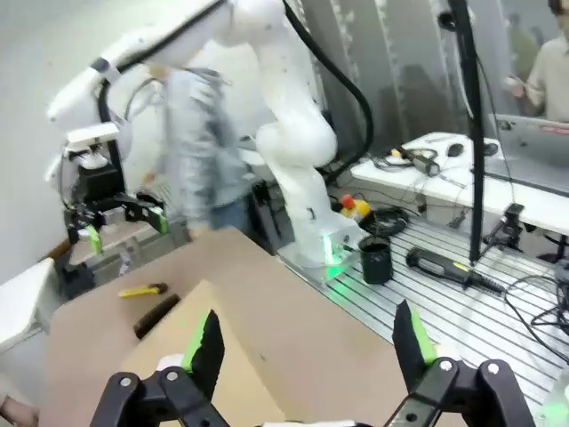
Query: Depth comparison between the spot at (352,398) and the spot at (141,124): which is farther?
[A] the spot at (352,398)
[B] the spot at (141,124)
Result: [B] the spot at (141,124)
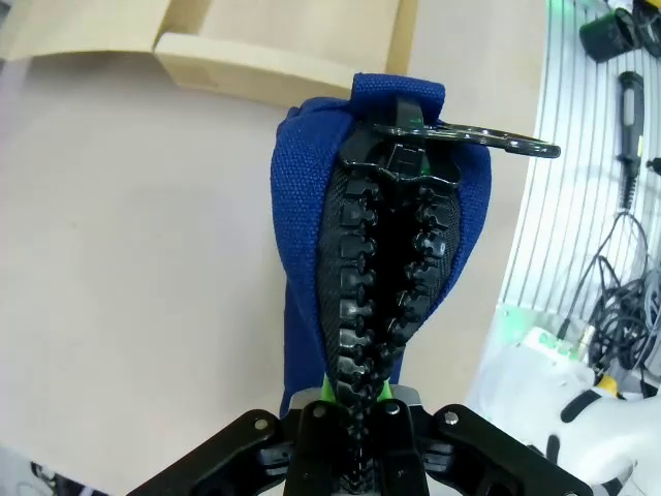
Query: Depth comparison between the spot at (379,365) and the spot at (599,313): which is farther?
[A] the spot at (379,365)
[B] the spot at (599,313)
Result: [B] the spot at (599,313)
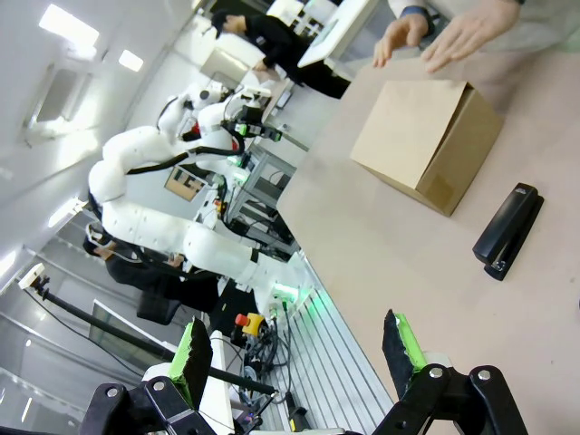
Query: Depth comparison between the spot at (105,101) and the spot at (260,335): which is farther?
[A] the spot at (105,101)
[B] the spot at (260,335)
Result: [A] the spot at (105,101)
